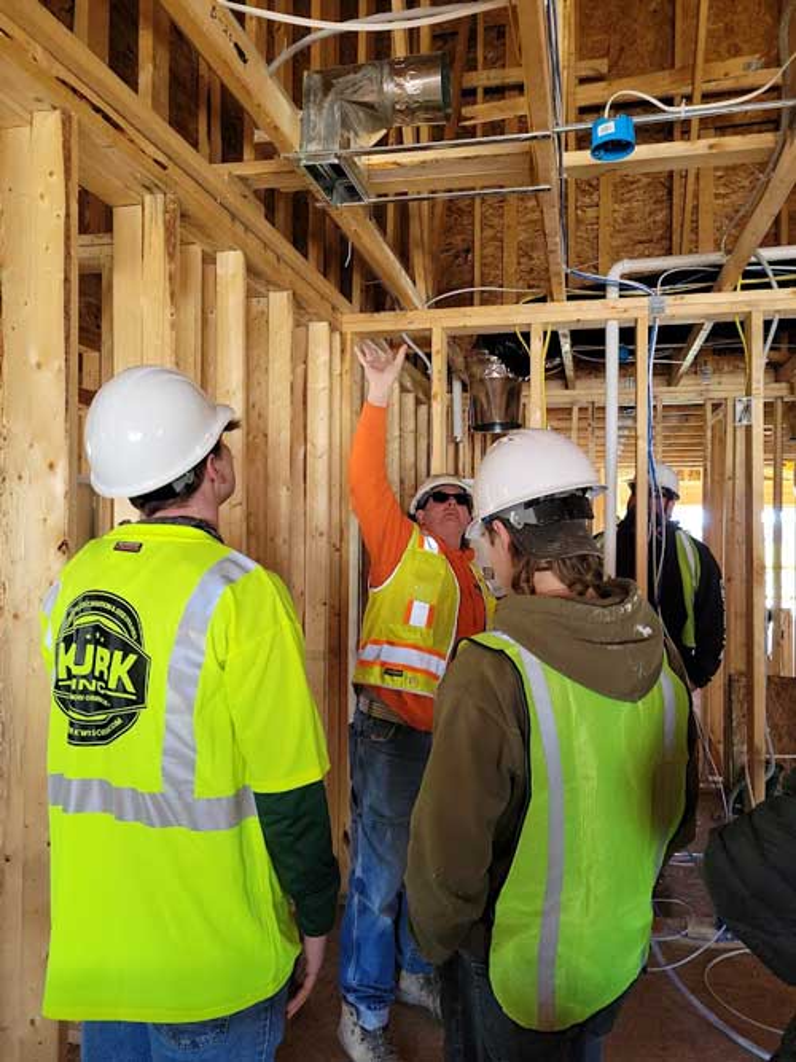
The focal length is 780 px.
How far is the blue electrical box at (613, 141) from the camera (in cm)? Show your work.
Edges: (613, 117), (613, 162)
Physical size: about 11.3 cm
Apparent size = 162 - 117 = 45 px
Depth = focal length * physical size / apparent size = 780 * 11.3 / 45 = 195.9 cm
